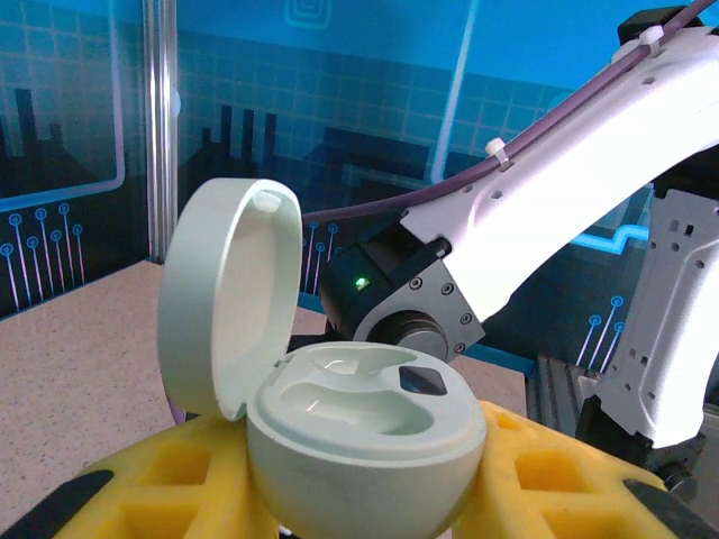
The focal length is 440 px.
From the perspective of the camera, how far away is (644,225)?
0.607m

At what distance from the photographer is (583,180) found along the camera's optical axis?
20.9cm

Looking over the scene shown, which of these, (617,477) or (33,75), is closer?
(617,477)

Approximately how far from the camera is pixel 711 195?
27.6 cm

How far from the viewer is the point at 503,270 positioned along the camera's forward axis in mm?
215

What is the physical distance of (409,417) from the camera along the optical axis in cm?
7.3

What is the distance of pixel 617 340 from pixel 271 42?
71.5cm

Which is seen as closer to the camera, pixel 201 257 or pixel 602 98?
pixel 201 257

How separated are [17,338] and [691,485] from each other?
0.743 metres

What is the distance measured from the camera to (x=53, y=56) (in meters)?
0.592

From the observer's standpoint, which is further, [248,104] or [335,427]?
[248,104]

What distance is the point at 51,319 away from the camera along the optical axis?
60.9 cm

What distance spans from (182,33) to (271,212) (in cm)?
78.8

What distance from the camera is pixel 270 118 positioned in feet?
2.396

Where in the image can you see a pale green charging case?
(365, 432)

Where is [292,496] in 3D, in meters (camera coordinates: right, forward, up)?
(-0.010, 0.065, -0.034)

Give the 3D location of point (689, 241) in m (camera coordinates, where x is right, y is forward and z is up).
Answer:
(0.218, 0.286, 0.018)

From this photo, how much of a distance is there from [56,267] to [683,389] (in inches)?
31.75
